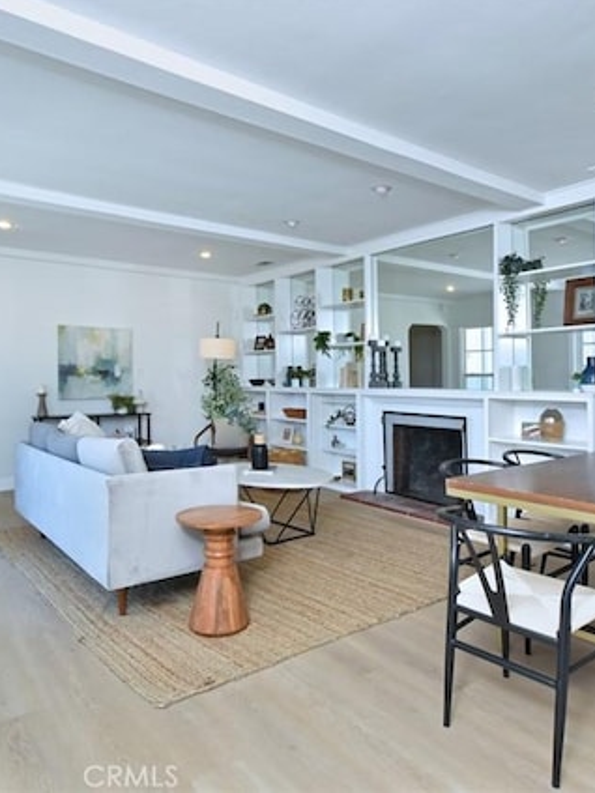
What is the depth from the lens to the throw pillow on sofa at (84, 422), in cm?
417.6
